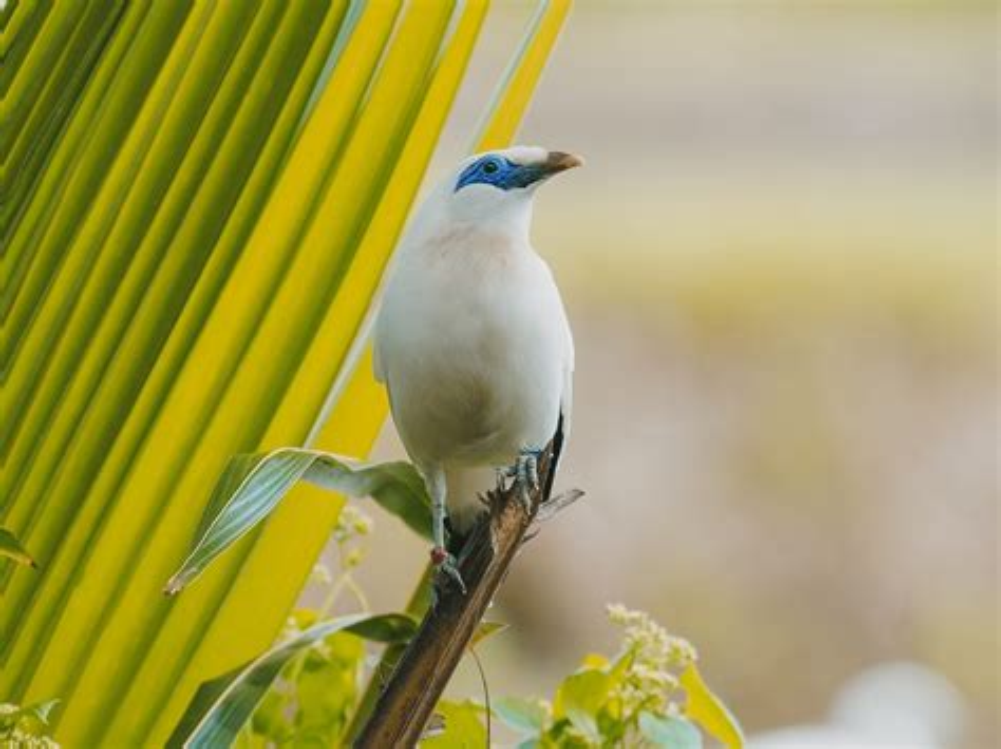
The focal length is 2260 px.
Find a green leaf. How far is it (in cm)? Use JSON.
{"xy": [277, 479], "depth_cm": 91.4}
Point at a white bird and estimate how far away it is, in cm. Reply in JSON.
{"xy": [478, 336], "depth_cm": 99.2}
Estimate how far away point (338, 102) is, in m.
1.064
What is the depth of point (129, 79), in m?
1.044
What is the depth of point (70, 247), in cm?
103.4
